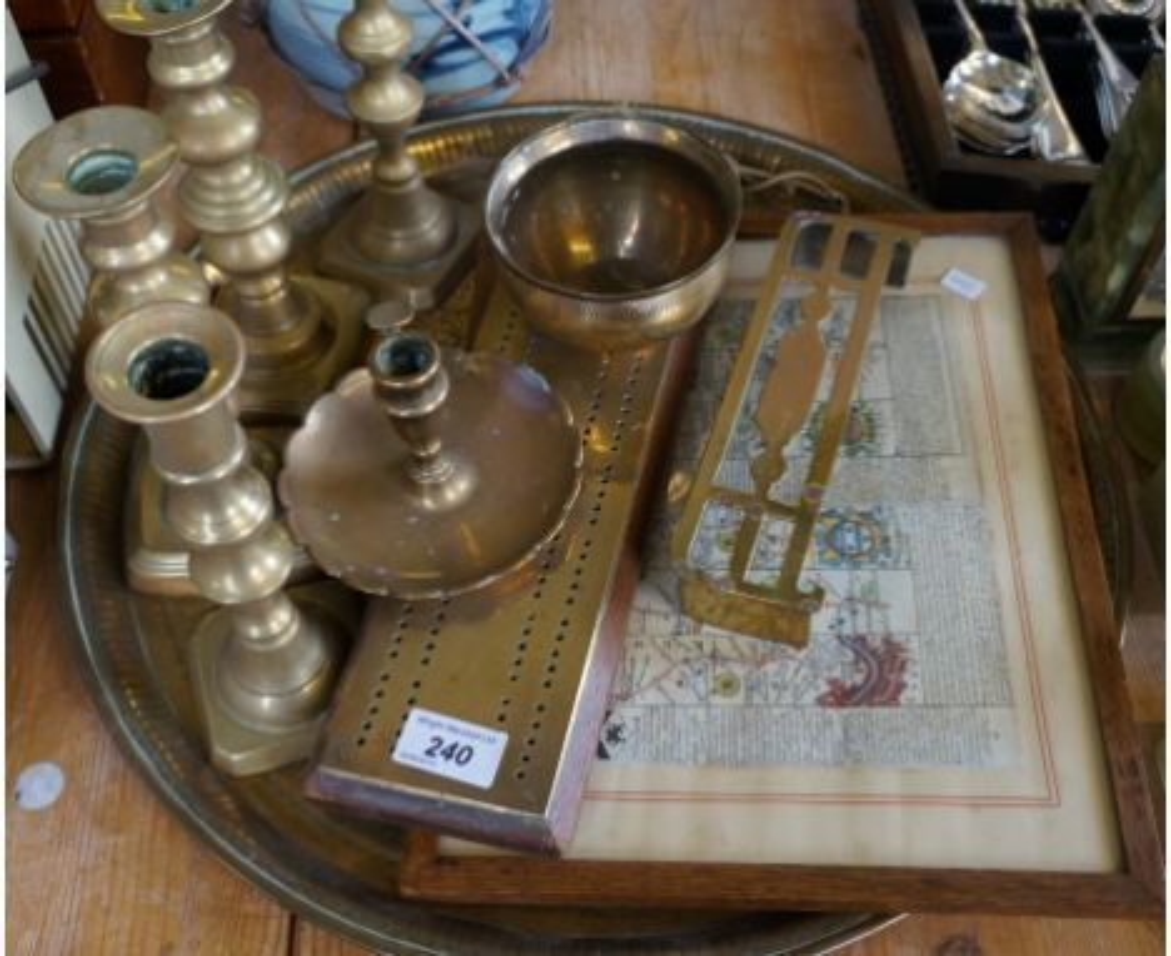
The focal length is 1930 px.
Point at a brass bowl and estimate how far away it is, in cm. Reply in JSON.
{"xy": [614, 228], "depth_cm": 92.3}
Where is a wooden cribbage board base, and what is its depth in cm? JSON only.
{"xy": [519, 624], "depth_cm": 79.7}
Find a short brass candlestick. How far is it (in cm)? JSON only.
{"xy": [221, 534], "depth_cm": 72.0}
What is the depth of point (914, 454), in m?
0.881
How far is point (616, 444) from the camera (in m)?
0.847
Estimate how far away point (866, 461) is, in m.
0.881
